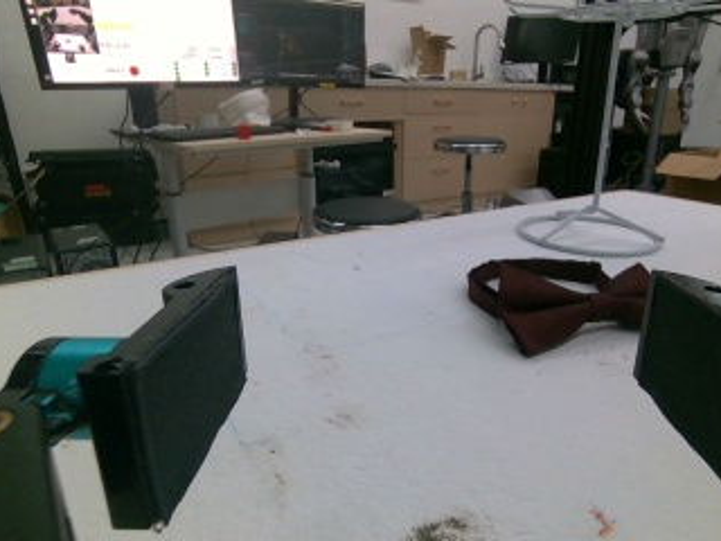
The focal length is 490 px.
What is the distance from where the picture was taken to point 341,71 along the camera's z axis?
196.1cm

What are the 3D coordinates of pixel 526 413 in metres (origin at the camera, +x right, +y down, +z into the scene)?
(0.075, 0.064, 0.215)

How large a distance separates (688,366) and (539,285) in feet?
0.69

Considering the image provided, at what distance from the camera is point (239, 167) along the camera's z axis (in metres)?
2.24

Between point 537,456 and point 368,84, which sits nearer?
point 537,456

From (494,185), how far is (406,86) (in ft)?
3.07

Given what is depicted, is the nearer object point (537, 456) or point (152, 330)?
point (152, 330)

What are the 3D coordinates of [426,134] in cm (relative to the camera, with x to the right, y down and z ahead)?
(40.4, -82.2, 291.7)

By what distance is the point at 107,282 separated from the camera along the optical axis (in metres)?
0.38

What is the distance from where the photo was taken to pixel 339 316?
317 mm

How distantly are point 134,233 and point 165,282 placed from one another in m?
2.36

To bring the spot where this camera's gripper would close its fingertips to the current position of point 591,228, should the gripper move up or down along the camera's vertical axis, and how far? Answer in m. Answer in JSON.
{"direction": "up", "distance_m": 0.051}

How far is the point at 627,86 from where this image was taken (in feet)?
10.41

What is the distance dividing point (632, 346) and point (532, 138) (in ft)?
10.86

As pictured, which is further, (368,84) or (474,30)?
(474,30)

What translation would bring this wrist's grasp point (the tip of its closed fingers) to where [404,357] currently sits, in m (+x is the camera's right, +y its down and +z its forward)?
(0.007, 0.041, 0.153)

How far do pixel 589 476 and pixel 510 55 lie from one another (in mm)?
3655

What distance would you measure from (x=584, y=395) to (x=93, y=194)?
2655mm

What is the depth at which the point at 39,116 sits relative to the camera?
2.56 m

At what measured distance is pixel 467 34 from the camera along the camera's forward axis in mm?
3276

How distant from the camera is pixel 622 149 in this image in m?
3.38

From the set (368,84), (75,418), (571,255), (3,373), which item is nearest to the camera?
(75,418)

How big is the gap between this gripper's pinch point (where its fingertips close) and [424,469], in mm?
101

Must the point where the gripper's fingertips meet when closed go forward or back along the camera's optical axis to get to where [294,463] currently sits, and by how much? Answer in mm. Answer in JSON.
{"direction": "forward", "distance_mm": 79}

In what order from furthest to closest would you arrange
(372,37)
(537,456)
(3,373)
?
1. (372,37)
2. (3,373)
3. (537,456)

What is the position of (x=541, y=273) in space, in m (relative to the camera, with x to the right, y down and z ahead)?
(0.142, 0.003, 0.372)

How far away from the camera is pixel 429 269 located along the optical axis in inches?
15.60
